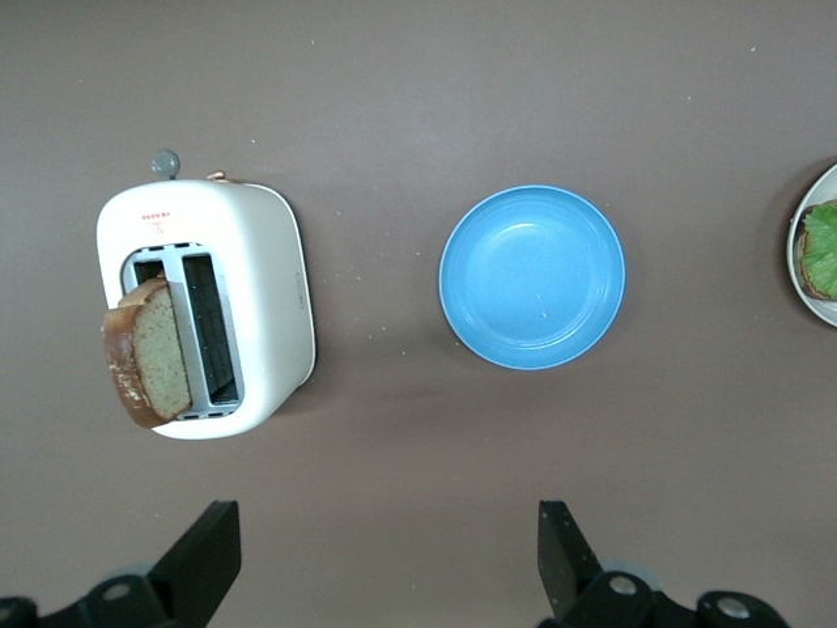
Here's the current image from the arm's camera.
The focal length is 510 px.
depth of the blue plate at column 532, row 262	56 centimetres
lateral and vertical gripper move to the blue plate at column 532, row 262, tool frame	13 centimetres to the right, 9 centimetres up
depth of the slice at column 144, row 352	37 centimetres
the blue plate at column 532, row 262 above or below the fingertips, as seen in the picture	Above
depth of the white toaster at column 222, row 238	41 centimetres
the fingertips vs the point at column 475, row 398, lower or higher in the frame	Lower
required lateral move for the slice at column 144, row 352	Left
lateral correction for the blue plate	Right
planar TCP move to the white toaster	15 centimetres to the left, 11 centimetres up
